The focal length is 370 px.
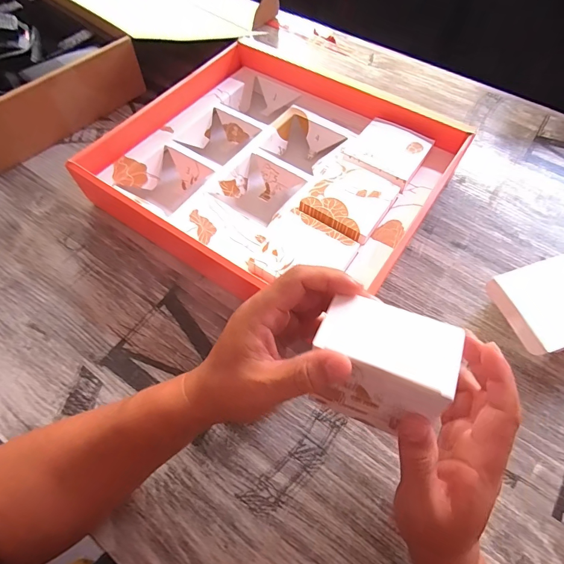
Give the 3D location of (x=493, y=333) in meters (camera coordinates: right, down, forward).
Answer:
(0.228, 0.056, 0.398)

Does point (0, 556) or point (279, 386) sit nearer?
point (279, 386)

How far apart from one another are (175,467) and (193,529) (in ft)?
0.170

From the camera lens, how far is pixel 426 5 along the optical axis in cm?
218.5

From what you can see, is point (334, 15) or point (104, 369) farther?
point (334, 15)

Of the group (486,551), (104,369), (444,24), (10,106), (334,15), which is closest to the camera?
(486,551)

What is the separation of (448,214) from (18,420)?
53.3 cm

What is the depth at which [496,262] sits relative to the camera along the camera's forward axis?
1.458ft

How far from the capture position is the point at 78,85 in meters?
0.524

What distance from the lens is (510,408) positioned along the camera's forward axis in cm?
23.6

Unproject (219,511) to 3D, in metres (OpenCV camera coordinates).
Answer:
(-0.055, 0.199, 0.318)

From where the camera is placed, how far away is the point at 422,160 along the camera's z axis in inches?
18.07

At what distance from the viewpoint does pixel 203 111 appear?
52.0 cm

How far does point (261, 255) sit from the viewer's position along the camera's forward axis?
1.259 ft

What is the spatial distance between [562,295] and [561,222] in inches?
6.46

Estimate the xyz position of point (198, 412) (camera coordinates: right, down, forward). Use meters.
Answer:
(-0.058, 0.091, 0.257)

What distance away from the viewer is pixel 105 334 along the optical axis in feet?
1.301

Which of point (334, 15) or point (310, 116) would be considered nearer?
point (310, 116)

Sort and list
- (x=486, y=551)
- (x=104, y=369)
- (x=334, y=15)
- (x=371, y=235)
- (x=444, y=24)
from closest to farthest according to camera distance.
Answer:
(x=486, y=551) → (x=104, y=369) → (x=371, y=235) → (x=444, y=24) → (x=334, y=15)

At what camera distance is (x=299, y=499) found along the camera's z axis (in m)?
0.323

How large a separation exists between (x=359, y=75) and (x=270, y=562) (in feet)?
2.258

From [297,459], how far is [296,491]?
0.086 ft

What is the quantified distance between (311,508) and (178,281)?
271mm
